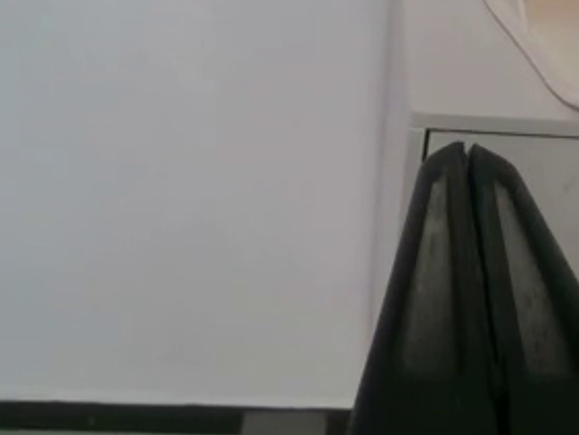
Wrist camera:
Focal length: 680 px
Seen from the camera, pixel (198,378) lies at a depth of 33.3 in.
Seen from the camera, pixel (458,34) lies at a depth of 14.2 in.
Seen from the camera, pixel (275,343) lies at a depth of 31.3 in.
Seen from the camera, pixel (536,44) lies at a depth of 12.8 in.
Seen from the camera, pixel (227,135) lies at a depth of 24.5 in.
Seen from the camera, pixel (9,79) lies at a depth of 24.0 in.
